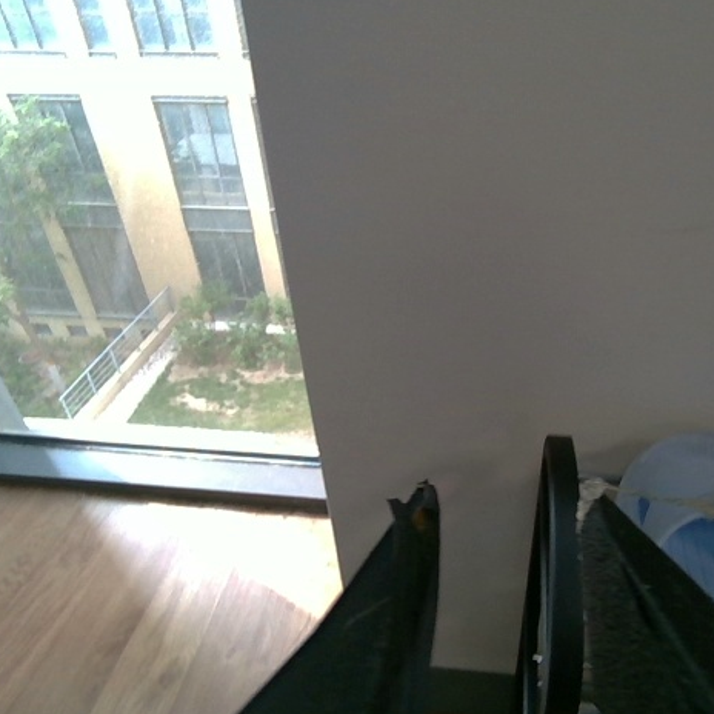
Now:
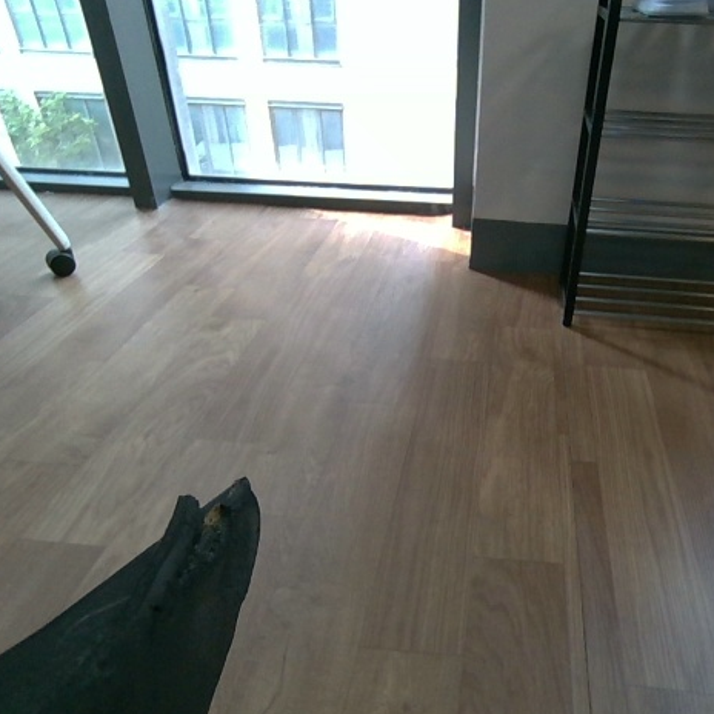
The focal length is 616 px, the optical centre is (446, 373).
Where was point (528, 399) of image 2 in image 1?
hidden
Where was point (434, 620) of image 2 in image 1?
out of view
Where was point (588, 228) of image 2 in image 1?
hidden
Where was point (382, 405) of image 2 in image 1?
hidden
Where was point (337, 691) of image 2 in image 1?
out of view
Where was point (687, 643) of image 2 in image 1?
out of view
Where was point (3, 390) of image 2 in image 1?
out of view
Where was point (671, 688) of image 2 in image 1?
out of view
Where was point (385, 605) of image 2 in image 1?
out of view
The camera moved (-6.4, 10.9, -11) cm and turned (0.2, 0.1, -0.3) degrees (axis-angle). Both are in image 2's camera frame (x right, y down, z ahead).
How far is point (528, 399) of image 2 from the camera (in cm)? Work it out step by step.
Match in image 1: hidden, so can't triangulate
Estimated depth ≈ 95.4 cm
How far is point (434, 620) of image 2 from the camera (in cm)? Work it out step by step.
Match in image 1: out of view, so can't triangulate
Estimated depth ≈ 64.0 cm
